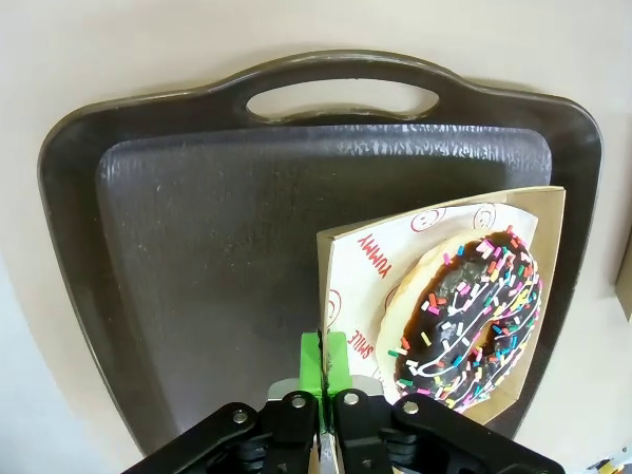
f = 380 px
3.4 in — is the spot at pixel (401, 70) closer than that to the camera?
No.
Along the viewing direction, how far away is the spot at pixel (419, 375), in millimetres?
154 mm.
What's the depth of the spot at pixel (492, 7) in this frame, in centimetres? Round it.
16 cm.
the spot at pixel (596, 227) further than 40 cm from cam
No.
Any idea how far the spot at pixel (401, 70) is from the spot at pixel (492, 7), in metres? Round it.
0.08 m.
